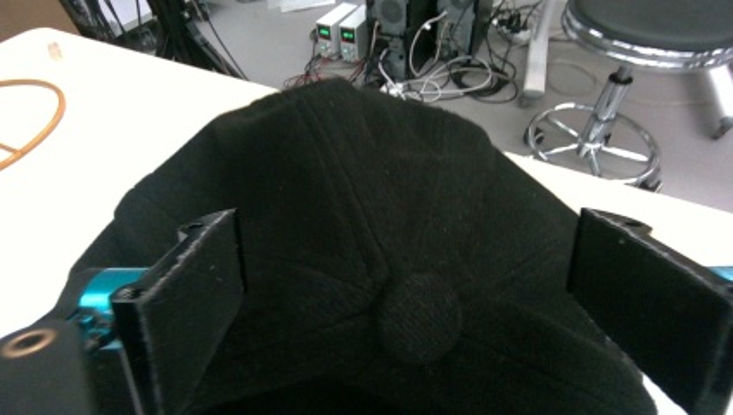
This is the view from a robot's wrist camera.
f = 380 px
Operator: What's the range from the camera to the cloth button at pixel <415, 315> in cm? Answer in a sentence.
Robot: Its depth is about 7.9 centimetres.
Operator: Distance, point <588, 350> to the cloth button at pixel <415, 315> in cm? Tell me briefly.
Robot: ~4.3 centimetres
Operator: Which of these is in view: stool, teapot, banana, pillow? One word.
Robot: Stool
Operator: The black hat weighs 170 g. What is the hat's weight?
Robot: 170 g
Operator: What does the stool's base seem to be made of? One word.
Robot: Metal
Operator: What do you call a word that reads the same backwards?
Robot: A palindrome
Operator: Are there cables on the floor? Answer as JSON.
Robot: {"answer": "yes"}
